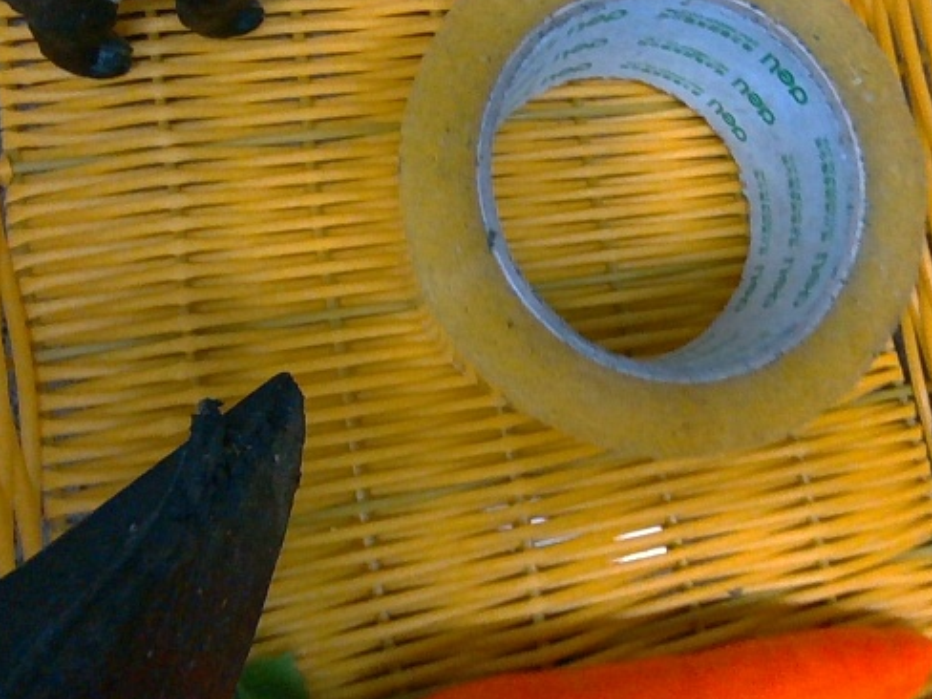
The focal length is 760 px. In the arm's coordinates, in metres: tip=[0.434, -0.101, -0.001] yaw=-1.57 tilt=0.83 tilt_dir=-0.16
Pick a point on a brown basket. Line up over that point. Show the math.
Brown basket: pixel (165, 235)
Spot straight below the gripper: (559, 427)
Error right in the picture ≈ -0.084 m
Error up in the picture ≈ 0.044 m
Picture right, in the arm's axes = (cos(yaw), sin(yaw)) = (cos(-1.57), sin(-1.57)) = (0.001, -1.000)
Picture up, in the arm's axes = (-sin(yaw), cos(yaw)) = (1.000, 0.001)
Move = error right × picture right + error up × picture up = -0.084 × (0.001, -1.000) + 0.044 × (1.000, 0.001) = (0.044, 0.084) m
Target = tip + move = (0.434, -0.101) + (0.044, 0.084) = (0.478, -0.017) m
Length of the move = √(0.044² + 0.084²) = 0.095 m
Already lined up (within 0.02 m)? 0.095 ≥ 0.02, so no
